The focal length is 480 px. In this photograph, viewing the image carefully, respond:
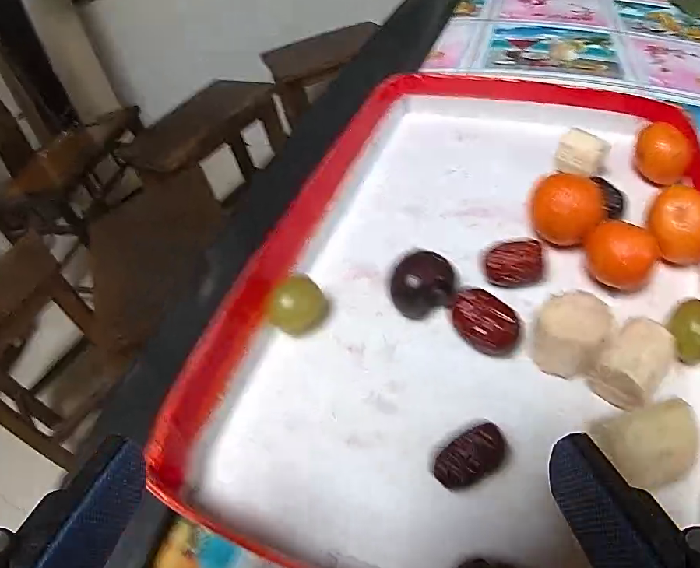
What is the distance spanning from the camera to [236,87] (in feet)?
3.781

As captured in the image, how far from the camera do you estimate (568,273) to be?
203 millimetres

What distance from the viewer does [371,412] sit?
180mm

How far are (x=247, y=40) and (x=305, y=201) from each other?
150.0 centimetres

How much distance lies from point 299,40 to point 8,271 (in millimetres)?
1119

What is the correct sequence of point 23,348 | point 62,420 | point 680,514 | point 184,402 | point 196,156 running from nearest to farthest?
point 680,514 → point 184,402 → point 196,156 → point 62,420 → point 23,348

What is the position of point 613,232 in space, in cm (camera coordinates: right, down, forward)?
(11.0, -2.2, 17.9)

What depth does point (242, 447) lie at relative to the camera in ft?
0.593

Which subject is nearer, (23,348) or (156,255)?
(156,255)

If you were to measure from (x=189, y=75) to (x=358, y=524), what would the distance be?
181.3 cm

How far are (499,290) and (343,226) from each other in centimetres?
9.3

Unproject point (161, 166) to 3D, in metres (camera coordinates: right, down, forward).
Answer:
(-0.406, -0.255, 0.962)

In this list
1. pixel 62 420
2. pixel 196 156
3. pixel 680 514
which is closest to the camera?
pixel 680 514

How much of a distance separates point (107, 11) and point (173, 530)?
1.932 m

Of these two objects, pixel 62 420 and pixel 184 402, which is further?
pixel 62 420

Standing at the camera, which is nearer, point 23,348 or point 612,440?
point 612,440

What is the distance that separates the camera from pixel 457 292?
0.190m

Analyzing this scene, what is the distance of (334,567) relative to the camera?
5.60 inches

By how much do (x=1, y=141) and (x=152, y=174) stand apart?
653 mm

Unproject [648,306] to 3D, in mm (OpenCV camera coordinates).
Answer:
(132, 9, 182)

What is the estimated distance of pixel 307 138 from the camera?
334mm

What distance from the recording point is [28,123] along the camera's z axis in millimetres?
1297

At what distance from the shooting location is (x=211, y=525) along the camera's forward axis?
0.130 meters
